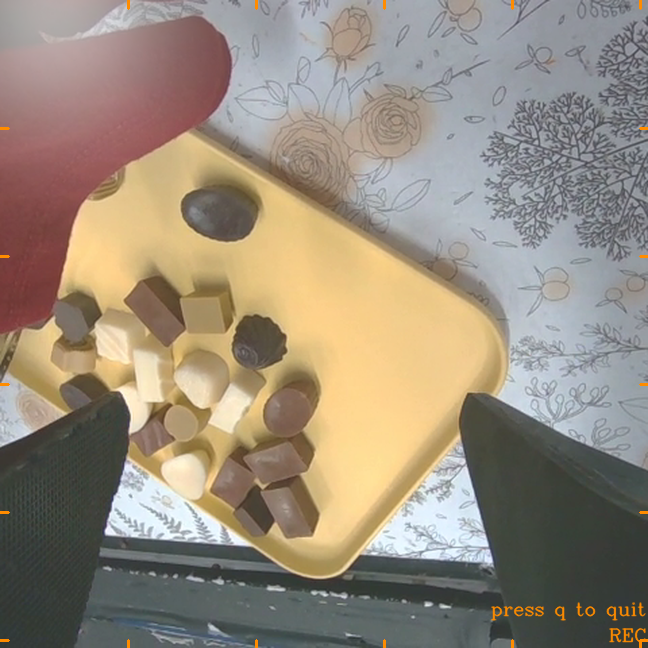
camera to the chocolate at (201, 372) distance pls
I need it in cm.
Close to 32.5 cm.
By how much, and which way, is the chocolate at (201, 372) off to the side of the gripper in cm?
That's 5.4 cm left.
